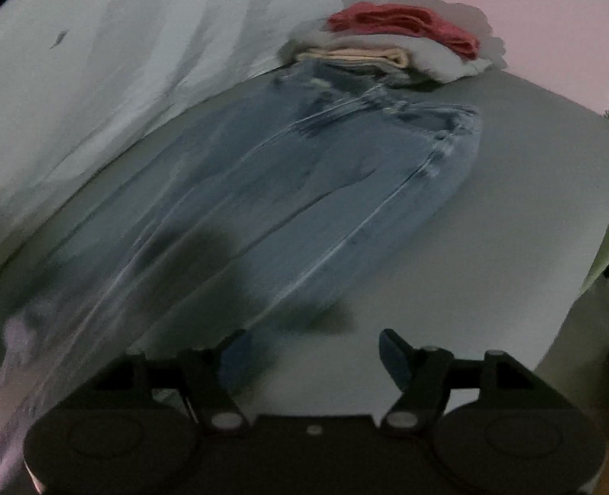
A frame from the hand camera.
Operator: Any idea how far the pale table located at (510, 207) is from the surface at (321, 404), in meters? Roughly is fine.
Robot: 0.25
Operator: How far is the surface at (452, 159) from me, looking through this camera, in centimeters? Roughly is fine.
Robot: 29
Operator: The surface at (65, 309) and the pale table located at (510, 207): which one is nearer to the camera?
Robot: pale table located at (510, 207)
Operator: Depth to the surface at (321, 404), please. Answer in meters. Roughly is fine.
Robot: 0.19
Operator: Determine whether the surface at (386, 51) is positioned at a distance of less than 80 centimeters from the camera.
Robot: Yes.
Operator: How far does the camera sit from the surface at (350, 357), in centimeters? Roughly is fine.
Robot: 21
